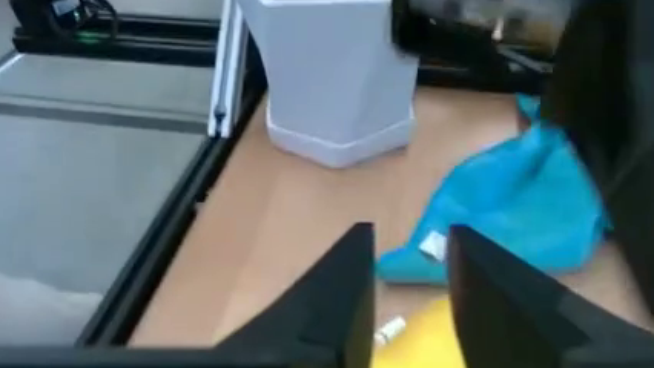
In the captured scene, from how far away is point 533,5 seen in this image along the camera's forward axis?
146 millimetres

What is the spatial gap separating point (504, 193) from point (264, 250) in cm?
17.0

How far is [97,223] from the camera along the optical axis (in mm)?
358

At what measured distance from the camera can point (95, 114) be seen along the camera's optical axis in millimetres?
464

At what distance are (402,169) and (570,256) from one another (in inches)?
5.39

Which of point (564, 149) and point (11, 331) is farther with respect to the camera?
point (564, 149)

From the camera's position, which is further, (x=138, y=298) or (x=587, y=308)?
(x=138, y=298)

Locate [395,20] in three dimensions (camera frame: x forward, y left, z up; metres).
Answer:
(0.173, -0.024, 0.058)

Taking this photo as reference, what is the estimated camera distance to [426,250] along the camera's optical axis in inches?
12.08

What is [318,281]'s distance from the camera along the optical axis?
0.080m

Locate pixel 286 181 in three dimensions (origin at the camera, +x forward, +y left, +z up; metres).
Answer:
(0.383, 0.030, 0.002)

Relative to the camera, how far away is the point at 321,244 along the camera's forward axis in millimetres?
334

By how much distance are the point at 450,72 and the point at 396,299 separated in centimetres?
25.0

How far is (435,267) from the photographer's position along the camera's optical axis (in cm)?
30.2

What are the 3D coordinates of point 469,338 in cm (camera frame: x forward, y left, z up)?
(8.7, -2.5, -2.7)

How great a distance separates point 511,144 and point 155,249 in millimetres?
263

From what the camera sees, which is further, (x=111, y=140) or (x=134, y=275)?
(x=111, y=140)

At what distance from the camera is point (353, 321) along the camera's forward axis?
6.8cm

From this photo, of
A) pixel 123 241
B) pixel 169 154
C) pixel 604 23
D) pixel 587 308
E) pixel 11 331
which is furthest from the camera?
pixel 169 154

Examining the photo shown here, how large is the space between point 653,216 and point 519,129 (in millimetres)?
336

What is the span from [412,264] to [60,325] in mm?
208

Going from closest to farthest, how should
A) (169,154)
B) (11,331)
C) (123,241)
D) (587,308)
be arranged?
(587,308), (11,331), (123,241), (169,154)

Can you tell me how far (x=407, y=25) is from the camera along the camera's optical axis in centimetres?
17.1
